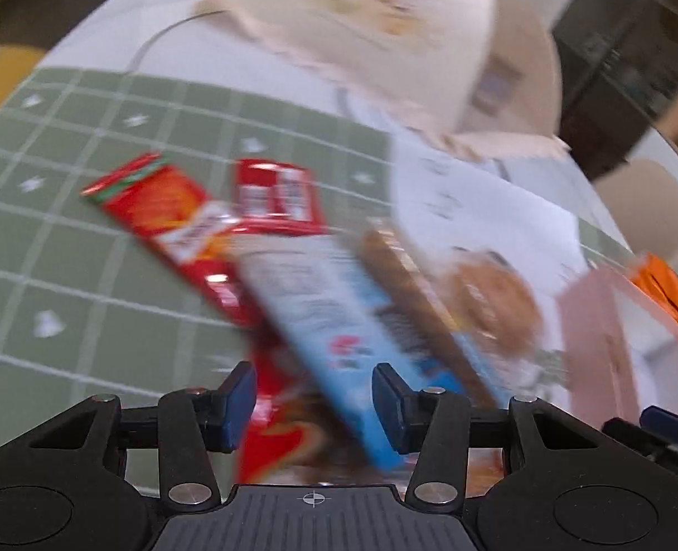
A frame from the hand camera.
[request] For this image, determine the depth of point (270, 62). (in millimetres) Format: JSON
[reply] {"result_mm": 442}
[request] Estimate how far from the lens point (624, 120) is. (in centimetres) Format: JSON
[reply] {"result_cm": 125.3}
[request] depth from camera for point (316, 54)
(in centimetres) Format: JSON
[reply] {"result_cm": 47.0}
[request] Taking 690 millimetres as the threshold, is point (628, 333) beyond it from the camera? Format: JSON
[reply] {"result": false}
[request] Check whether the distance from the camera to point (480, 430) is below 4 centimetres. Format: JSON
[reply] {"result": false}
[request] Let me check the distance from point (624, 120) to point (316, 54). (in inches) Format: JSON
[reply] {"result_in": 55.8}
